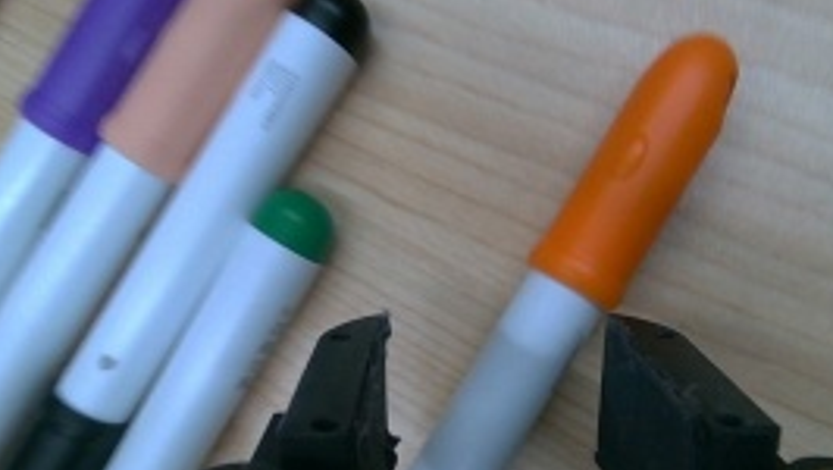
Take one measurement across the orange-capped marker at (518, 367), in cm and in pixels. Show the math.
Real size ≈ 1.3 cm
Opposite edges: (486, 347), (552, 388)
Apparent size = √((552 - 486)² + (388 - 347)²) = 78 px
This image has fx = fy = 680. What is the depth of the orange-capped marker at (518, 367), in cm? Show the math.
Distance from the camera = focal length · real size / apparent size = 680 · 1.3 / 78 = 11.3 cm
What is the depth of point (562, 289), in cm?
11.2
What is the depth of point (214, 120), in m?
0.12
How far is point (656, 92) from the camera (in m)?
0.11
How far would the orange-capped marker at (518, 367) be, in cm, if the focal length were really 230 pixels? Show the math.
Distance from the camera = focal length · real size / apparent size = 230 · 1.3 / 78 = 3.8 cm
